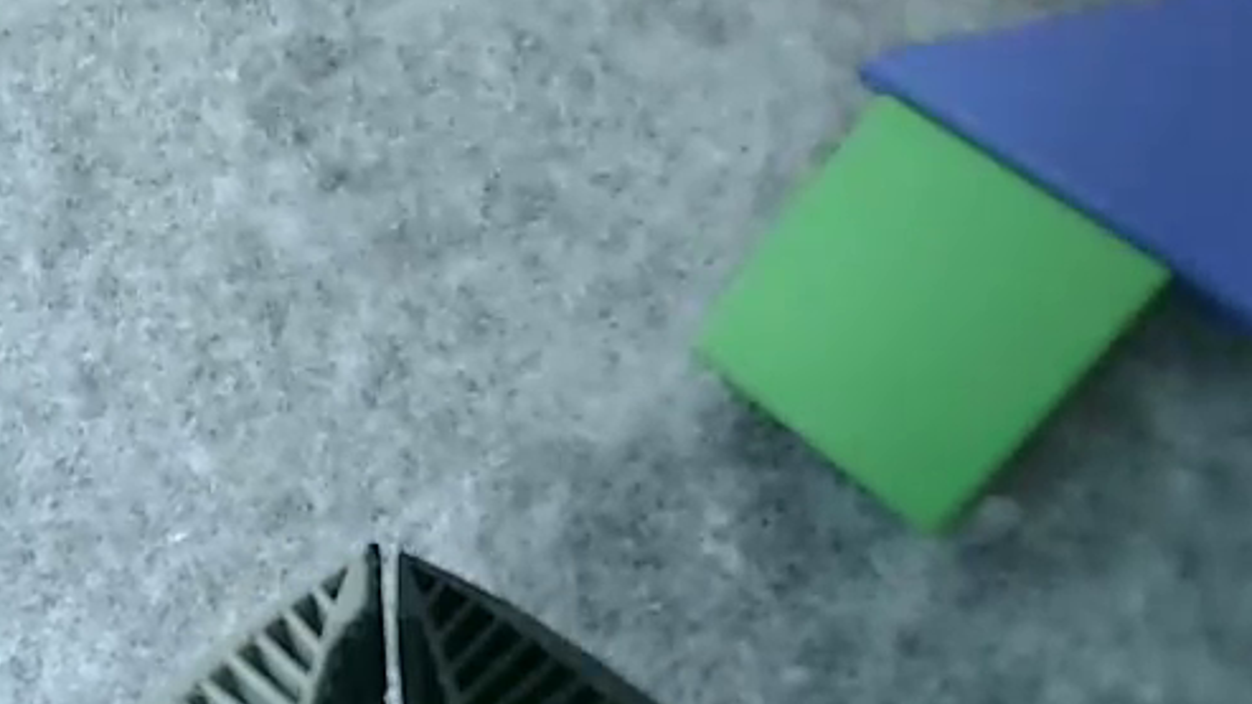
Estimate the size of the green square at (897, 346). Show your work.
Actual size ~ 3.5 cm
Edges: (820, 449), (1023, 182)
Apparent size = sqrt((1023 - 820)**2 + (449 - 182)**2) = 335 px
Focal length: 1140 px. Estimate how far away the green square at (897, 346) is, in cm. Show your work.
Distance = focal length * actual size / apparent size = 1140 * 3.5 / 335 = 11.9 cm
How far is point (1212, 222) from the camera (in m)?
0.116
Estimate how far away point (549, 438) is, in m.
0.149
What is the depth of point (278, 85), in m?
0.168
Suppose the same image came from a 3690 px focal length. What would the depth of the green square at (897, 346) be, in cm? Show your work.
Distance = focal length * actual size / apparent size = 3690 * 3.5 / 335 = 38.6 cm
